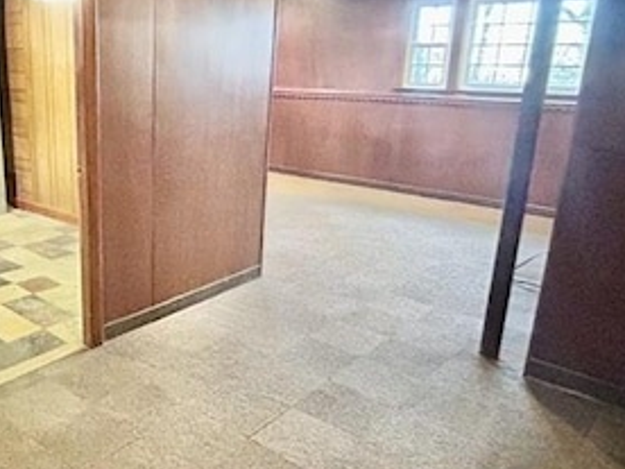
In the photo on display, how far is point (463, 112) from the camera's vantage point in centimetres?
681

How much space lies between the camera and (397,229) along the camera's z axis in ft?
19.2

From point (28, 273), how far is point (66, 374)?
160 cm

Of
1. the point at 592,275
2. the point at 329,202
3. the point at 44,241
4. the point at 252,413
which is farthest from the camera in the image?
the point at 329,202

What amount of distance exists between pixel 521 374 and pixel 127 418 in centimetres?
197

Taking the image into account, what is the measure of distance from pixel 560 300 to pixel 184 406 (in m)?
1.85

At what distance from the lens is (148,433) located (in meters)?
2.35

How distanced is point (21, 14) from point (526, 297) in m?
4.65

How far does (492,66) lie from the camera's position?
6.77 m

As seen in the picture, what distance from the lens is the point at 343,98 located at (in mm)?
7388

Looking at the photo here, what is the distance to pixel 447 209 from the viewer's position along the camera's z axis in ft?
22.2

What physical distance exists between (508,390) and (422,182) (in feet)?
13.9

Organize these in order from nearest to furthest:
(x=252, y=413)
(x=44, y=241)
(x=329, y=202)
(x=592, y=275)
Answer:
(x=252, y=413)
(x=592, y=275)
(x=44, y=241)
(x=329, y=202)

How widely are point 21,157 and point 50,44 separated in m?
1.25

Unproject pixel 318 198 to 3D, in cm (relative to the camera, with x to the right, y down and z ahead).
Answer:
(-1, -41, 689)

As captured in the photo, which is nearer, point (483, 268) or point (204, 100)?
point (204, 100)

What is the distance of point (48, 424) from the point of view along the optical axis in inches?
90.5

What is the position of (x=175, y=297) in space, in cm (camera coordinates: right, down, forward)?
(-86, 39, 352)

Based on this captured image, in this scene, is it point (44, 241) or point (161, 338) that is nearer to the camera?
point (161, 338)

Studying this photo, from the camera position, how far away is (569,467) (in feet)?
8.52

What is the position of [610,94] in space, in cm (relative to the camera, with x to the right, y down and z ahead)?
(120, -60, 292)

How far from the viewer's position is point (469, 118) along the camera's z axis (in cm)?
678

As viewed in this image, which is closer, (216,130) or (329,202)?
(216,130)
